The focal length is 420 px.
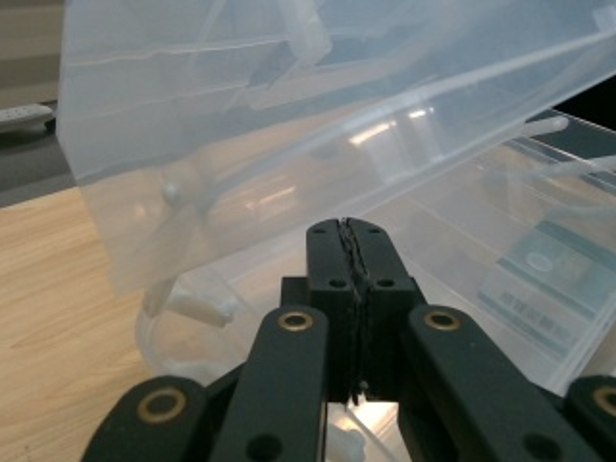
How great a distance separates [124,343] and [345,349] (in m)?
0.273

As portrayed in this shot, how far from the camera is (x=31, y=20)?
3.617ft

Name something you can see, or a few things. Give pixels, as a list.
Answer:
- lid [276, 116]

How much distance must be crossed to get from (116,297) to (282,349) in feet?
1.035

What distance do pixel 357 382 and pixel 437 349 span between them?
0.025m

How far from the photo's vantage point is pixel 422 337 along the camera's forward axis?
0.069 metres

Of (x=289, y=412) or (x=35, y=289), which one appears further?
(x=35, y=289)

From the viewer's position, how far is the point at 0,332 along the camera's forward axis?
0.303 meters

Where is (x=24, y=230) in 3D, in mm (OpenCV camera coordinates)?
(-270, -1, 389)

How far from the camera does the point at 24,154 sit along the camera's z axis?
60.79 inches

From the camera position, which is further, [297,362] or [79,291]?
[79,291]

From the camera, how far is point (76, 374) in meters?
0.284

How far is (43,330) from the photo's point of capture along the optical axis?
30.8 cm

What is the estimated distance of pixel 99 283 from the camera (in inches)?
13.71

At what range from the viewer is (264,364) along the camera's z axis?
6.2 centimetres

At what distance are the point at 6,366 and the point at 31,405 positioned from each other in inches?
1.56

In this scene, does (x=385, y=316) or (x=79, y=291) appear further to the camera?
(x=79, y=291)

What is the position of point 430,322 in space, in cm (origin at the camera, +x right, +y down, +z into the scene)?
(2.1, 1.6, 7.3)
